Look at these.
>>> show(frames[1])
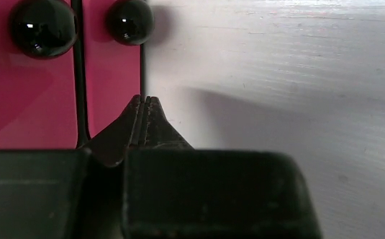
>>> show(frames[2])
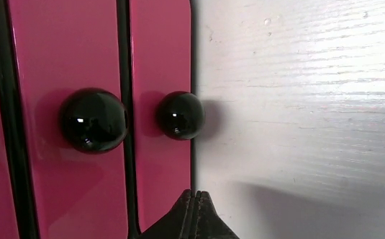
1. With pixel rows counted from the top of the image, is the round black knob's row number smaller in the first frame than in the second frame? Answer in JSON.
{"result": "yes"}
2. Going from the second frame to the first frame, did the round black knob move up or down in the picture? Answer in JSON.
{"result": "up"}
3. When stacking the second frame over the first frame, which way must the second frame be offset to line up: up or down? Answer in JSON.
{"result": "up"}
